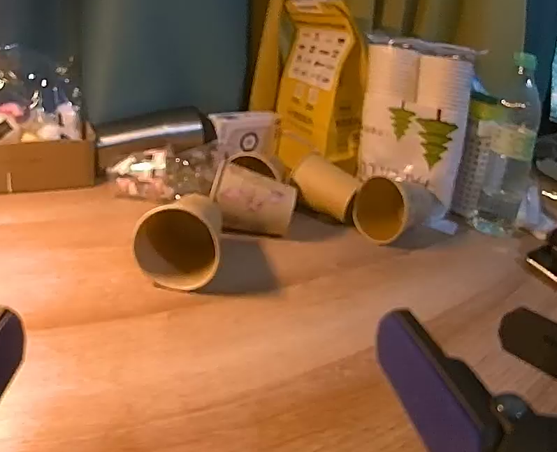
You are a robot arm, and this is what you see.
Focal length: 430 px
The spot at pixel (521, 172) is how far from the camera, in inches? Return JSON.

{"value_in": 19.5}

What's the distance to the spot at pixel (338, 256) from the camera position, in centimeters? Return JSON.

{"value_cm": 44.1}

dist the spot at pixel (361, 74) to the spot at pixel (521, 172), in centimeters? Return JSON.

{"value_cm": 25.4}

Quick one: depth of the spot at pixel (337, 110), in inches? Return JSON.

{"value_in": 22.3}

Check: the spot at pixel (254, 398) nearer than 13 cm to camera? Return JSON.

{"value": false}

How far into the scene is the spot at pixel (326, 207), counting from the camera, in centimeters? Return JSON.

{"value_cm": 50.5}

